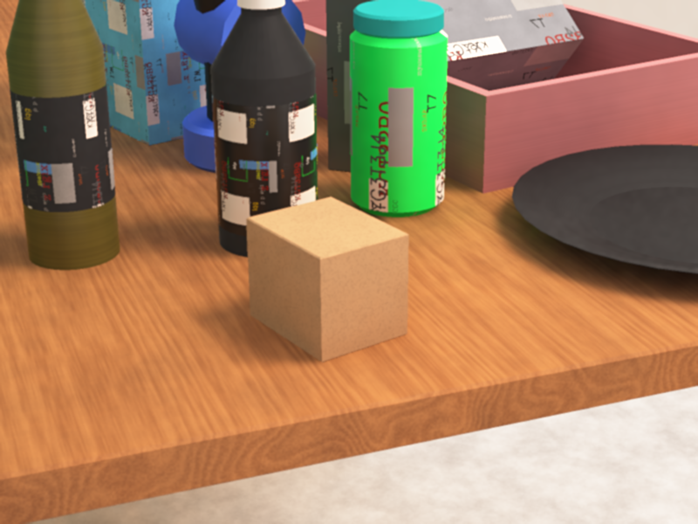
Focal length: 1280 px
nearer to lens (the bottle near (262, 120) / the box near (328, 277)): the box
camera-to-jar near (398, 106) distance: 874 millimeters
sensor-to-pixel (257, 104) distance: 803 millimeters
closer to viewer pixel (416, 148) vs pixel (357, 264): pixel (357, 264)
